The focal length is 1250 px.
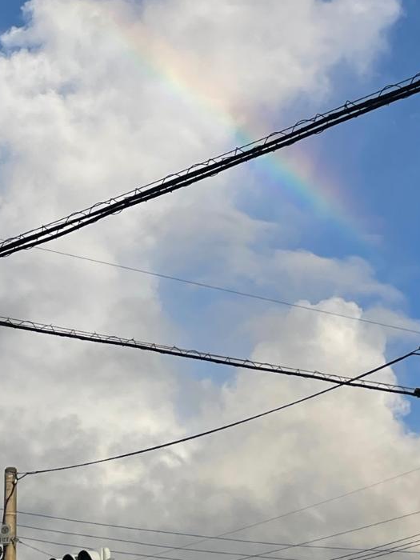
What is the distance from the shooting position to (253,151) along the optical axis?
1322cm

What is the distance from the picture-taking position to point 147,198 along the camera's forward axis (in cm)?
1422

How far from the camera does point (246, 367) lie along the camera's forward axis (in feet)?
60.6

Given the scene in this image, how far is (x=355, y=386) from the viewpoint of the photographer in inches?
771

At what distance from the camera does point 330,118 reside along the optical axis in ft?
42.0
